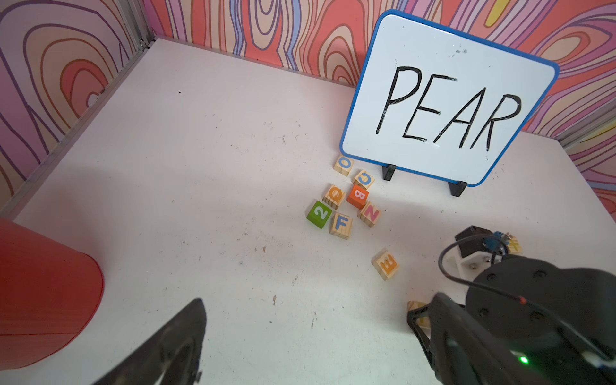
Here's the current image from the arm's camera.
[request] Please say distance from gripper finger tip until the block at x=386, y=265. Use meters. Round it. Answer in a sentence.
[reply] The gap from the gripper tips to the block at x=386, y=265 is around 0.26 meters.
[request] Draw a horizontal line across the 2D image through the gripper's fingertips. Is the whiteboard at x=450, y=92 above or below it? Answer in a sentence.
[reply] In the 2D image, the whiteboard at x=450, y=92 is above the gripper's fingertips.
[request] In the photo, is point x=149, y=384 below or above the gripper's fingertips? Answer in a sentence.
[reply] Point x=149, y=384 appears below the gripper's fingertips in the photo.
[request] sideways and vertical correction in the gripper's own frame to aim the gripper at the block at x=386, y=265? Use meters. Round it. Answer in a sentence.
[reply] To line the gripper up with the block at x=386, y=265 in its own frame, it should move 0.11 meters to the right and 0.15 meters down.
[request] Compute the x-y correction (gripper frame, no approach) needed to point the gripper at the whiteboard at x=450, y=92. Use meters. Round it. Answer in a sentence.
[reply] Aligning the claw with the whiteboard at x=450, y=92 in the gripper's own frame takes 0.23 meters to the right and 0.06 meters up.
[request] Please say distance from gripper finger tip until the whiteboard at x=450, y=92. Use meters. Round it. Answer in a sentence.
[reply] The gap from the gripper tips to the whiteboard at x=450, y=92 is around 0.40 meters.
